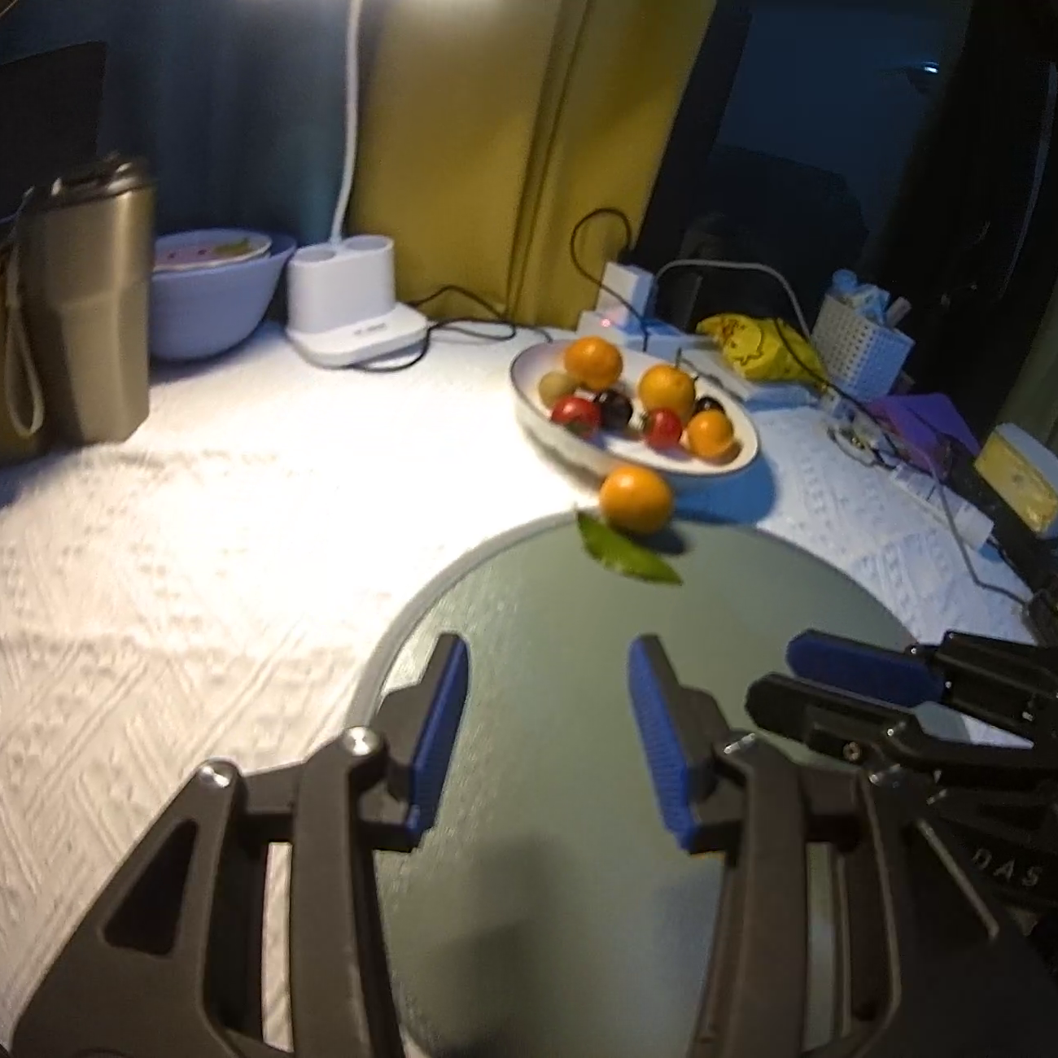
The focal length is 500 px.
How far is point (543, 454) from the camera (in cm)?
30.0
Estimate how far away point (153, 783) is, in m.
0.110
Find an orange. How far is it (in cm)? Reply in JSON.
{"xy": [636, 499], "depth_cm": 24.2}
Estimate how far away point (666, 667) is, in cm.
10.1
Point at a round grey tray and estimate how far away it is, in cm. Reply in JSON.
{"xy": [515, 618], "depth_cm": 20.3}
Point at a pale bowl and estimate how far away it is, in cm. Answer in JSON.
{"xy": [216, 300], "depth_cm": 25.5}
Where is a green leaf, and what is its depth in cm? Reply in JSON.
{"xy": [625, 558], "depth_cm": 24.0}
